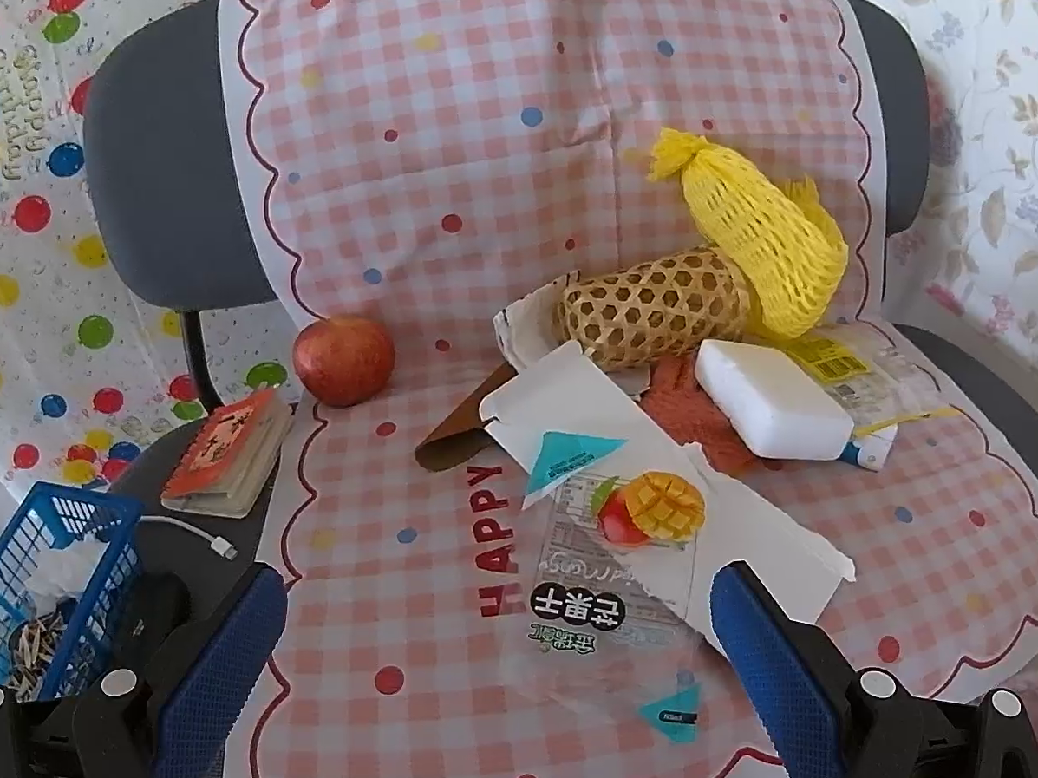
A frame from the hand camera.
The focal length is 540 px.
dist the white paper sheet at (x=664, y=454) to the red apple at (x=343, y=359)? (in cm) Around 24.5 centimetres.
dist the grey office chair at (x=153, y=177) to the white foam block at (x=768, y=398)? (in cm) Around 47.2 centimetres.
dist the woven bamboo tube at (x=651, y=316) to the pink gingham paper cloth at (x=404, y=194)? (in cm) Around 20.0 centimetres.
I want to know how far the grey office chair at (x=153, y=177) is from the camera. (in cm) The grey office chair at (x=153, y=177) sits about 33.4 centimetres away.
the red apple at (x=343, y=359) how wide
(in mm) Best guess: 82 millimetres.
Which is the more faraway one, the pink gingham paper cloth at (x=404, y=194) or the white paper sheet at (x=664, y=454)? The pink gingham paper cloth is further.
